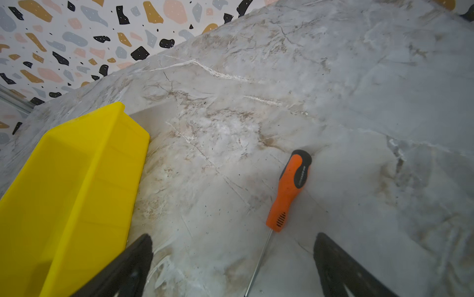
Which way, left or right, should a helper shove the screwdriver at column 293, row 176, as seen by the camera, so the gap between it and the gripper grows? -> right
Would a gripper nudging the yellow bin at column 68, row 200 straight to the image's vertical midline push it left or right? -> right
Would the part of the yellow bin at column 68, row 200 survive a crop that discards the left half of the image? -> no
